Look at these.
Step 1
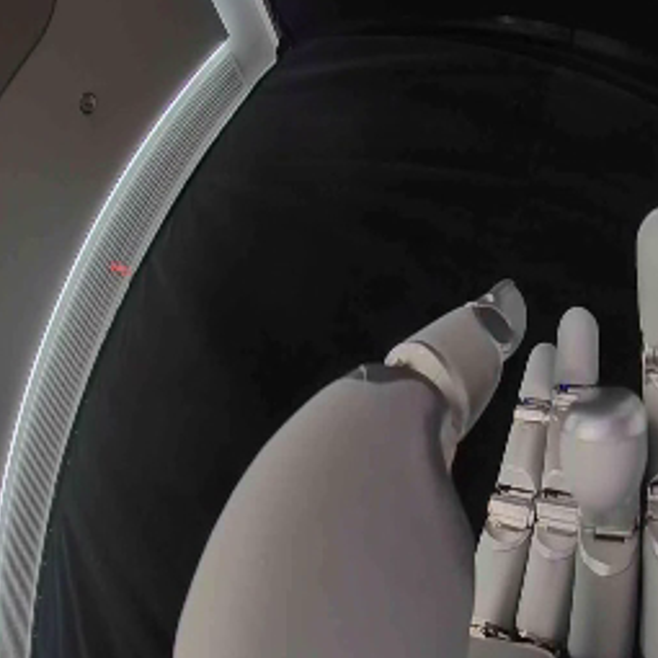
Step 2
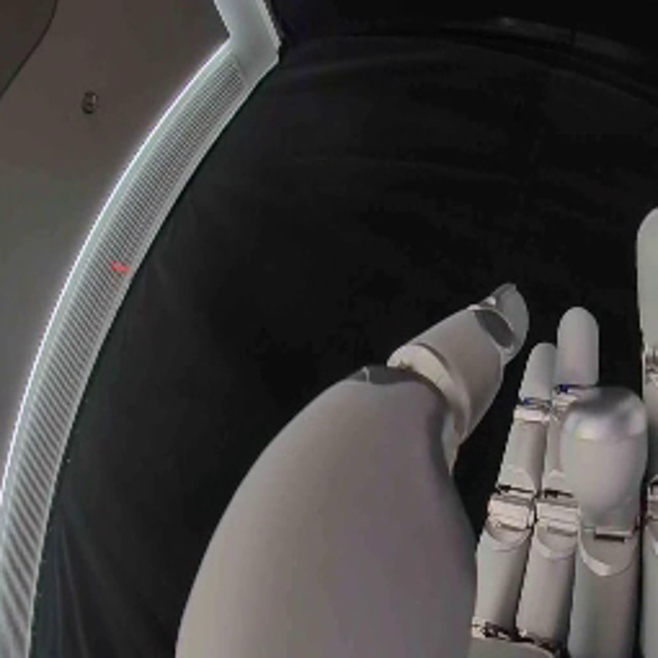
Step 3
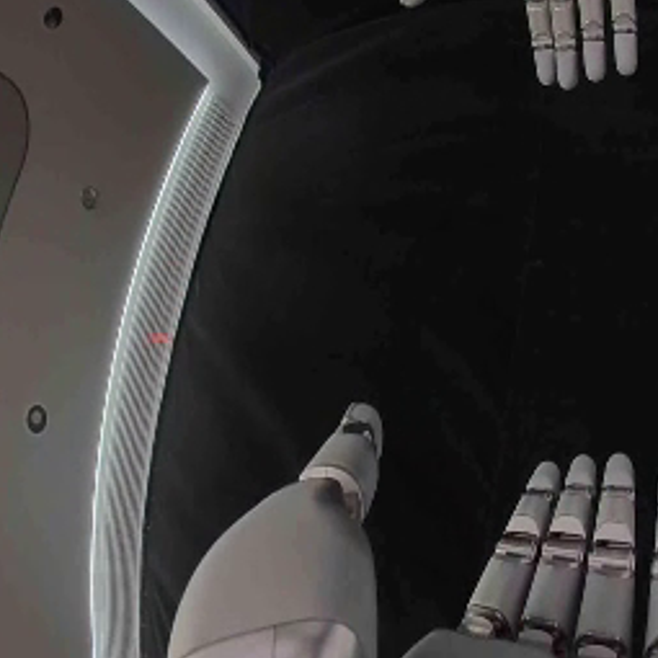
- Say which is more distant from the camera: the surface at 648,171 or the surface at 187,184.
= surface at 187,184
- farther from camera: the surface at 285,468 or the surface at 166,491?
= surface at 166,491
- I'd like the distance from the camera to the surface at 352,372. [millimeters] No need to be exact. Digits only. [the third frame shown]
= 719
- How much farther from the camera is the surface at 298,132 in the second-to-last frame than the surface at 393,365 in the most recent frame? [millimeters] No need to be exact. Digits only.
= 531
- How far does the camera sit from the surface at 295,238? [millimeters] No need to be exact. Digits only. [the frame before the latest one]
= 911
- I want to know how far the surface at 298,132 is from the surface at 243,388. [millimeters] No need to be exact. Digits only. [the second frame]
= 744
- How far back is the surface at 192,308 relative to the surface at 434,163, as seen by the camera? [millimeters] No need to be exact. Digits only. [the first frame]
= 253
